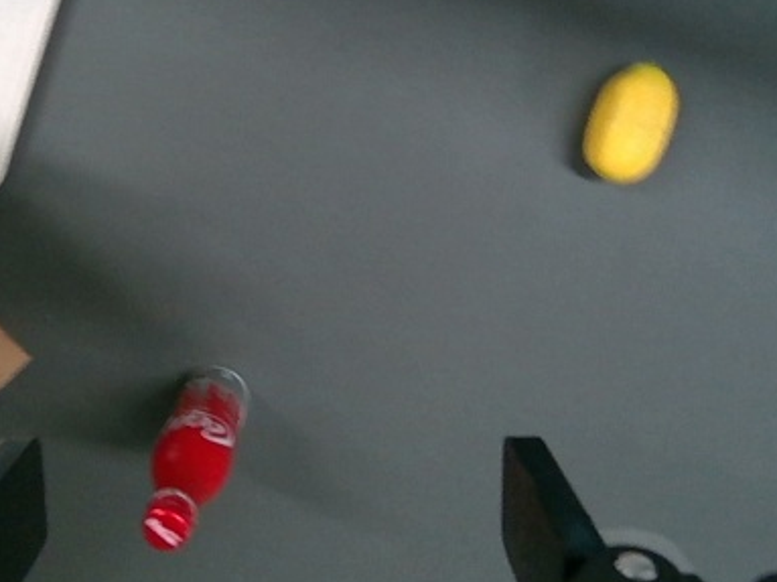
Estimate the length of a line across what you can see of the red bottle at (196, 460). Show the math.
Real size: about 5.3 cm
Edges: (155, 447), (230, 472)
Apparent size = sqrt((230 - 155)^2 + (472 - 447)^2) = 79 px
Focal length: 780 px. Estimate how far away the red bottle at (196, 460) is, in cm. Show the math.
Distance = focal length * real size / apparent size = 780 * 5.3 / 79 = 52.3 cm
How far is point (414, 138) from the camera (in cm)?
60.0
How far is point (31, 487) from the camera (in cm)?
13.6
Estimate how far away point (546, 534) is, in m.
0.109
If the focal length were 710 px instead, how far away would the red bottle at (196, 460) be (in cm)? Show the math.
Distance = focal length * real size / apparent size = 710 * 5.3 / 79 = 47.6 cm
